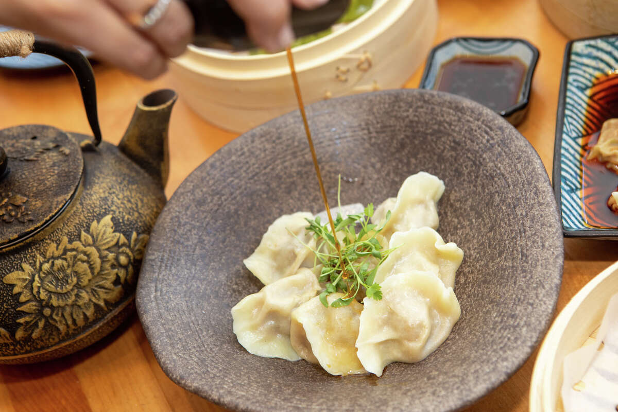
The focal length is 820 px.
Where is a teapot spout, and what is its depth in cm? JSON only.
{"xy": [150, 135], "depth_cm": 56.0}
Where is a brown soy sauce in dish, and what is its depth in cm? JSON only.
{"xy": [484, 80], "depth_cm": 64.8}
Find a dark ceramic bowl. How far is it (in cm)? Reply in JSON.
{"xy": [487, 71], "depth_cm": 65.3}
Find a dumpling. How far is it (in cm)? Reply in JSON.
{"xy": [405, 321], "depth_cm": 47.8}
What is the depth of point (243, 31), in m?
0.368
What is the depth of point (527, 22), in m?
0.709
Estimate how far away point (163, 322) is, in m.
0.492
